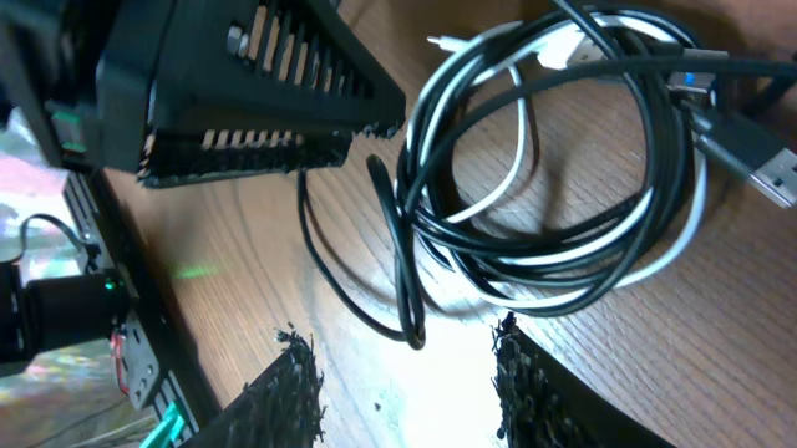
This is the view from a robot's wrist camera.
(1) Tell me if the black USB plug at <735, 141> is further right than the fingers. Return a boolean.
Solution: true
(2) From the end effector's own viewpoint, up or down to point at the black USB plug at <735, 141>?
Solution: Nudge it up.
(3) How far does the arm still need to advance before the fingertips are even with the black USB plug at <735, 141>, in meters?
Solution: That'd be 0.049 m.
